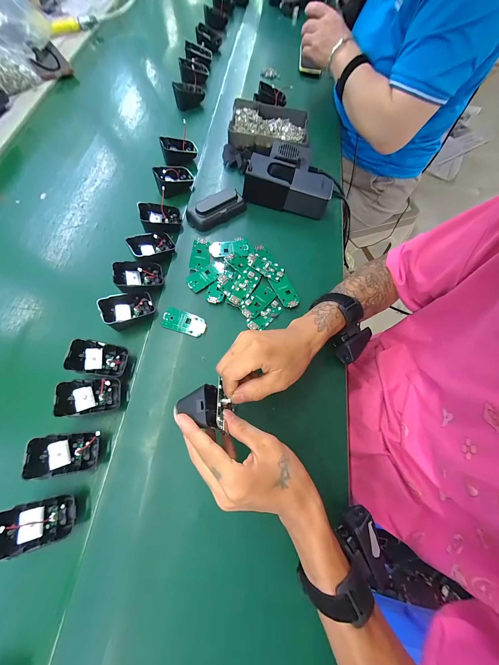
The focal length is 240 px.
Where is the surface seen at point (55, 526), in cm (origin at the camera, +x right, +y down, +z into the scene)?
(-21.2, 21.3, 26.3)

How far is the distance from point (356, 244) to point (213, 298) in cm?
66.9

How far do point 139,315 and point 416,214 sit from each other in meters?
0.94

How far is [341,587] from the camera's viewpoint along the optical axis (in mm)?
214

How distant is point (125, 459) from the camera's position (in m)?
0.29

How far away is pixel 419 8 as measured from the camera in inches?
15.47

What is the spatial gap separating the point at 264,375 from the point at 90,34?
1116 mm

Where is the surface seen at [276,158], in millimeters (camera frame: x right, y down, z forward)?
(49, -314, 434)

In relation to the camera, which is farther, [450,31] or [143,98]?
[143,98]

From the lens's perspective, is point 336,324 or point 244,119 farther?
point 244,119

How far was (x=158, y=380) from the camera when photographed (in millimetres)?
330

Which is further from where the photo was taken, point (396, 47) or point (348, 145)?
point (348, 145)

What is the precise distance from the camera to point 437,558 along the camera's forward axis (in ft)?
0.93

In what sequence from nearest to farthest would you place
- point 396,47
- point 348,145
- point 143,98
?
point 396,47 < point 143,98 < point 348,145

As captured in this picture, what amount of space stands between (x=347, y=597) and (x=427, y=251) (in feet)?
1.24

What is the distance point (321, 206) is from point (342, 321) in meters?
0.25

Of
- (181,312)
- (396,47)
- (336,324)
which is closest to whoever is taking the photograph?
(336,324)

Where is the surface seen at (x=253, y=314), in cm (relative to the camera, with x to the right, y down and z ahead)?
(0.7, -2.9, 37.4)

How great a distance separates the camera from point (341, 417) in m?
0.35

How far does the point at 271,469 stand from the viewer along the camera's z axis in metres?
0.22

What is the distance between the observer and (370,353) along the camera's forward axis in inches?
18.04

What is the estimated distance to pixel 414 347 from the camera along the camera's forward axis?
38.0cm

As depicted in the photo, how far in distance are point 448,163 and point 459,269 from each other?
2.08 metres
